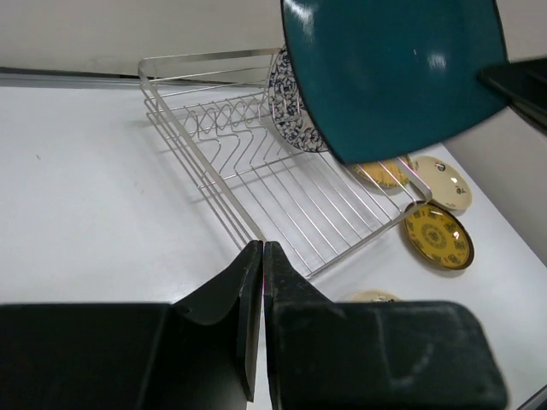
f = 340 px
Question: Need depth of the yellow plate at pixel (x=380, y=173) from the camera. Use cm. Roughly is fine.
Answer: 68 centimeters

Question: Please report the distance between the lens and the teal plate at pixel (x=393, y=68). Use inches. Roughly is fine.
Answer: 12 inches

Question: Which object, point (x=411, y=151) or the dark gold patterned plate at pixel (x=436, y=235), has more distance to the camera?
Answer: The dark gold patterned plate at pixel (x=436, y=235)

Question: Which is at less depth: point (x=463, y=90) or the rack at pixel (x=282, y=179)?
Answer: Point (x=463, y=90)

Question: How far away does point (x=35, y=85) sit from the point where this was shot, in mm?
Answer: 526 millimeters

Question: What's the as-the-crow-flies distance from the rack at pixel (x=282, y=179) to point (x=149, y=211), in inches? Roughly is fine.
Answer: 9 inches

